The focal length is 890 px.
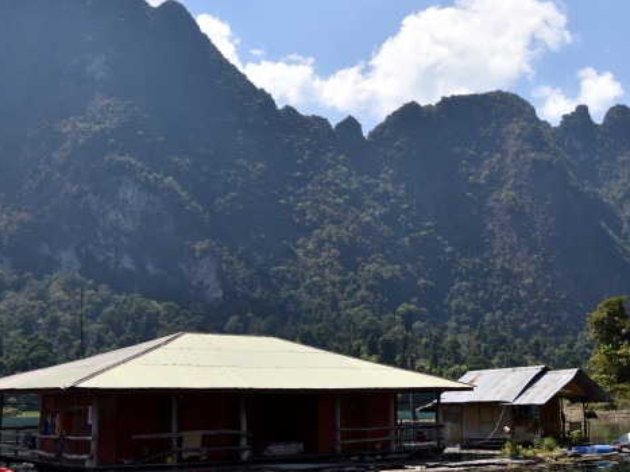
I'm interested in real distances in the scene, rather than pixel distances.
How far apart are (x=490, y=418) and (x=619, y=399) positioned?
121 feet

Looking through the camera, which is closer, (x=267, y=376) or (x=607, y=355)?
(x=267, y=376)

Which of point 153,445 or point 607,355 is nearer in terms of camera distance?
point 153,445

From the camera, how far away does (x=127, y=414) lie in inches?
965

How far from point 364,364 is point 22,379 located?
10956 millimetres

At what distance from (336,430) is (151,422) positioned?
5.61 m

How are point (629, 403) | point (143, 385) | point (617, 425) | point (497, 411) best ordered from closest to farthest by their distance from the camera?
point (143, 385)
point (497, 411)
point (617, 425)
point (629, 403)

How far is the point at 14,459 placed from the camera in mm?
29365

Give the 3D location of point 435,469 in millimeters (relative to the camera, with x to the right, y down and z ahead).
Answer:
(3469, 6742, 25483)

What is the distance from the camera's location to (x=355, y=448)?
27918 mm

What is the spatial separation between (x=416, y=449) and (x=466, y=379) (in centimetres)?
1147

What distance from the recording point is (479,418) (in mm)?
35650

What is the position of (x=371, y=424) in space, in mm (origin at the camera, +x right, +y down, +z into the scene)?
(1825, 6011, 28368)

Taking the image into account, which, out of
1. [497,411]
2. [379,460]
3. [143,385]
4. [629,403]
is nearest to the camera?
[143,385]

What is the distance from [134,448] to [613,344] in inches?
2250

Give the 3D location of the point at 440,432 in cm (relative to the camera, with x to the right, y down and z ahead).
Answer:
(422, 658, 2963)

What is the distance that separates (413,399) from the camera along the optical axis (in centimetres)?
3372

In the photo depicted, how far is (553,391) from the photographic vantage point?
106ft

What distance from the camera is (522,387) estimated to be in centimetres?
3414

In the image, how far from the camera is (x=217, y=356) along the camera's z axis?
27.5 m

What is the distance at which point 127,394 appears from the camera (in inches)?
938

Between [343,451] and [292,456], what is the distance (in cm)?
186

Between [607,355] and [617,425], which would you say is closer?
[617,425]
